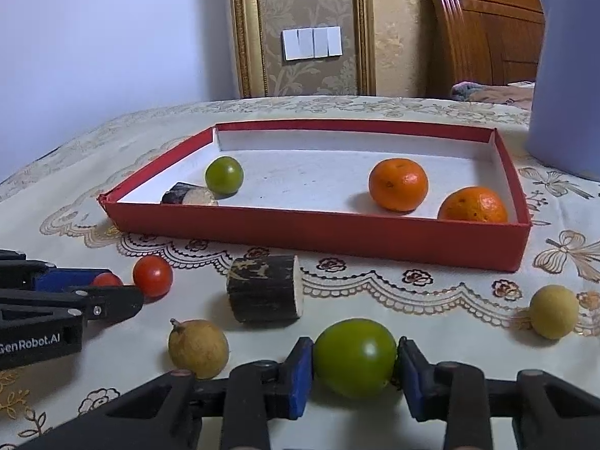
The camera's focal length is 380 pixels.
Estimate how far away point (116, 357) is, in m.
0.174
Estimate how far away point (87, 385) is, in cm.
15.5
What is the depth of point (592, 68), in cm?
30.1
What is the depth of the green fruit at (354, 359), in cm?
14.1
